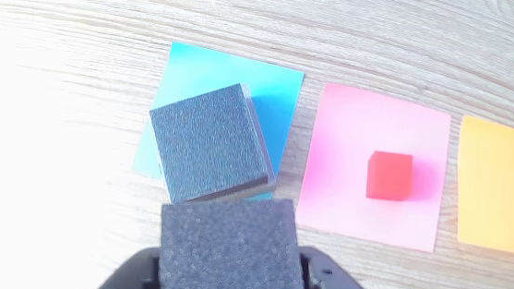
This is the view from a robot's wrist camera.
- Please compare the pink paper square at [355, 201] and the dark block at [226, 257] and say which is nearer to the camera. Tell me briefly.
- Going with the dark block.
- Does the pink paper square at [355, 201] measure less than 0.06 meters from side to side? True or false?
- false
- what's the real distance the pink paper square at [355, 201] to the dark block at [226, 257]
Tell me briefly.
- roughly 0.219 meters
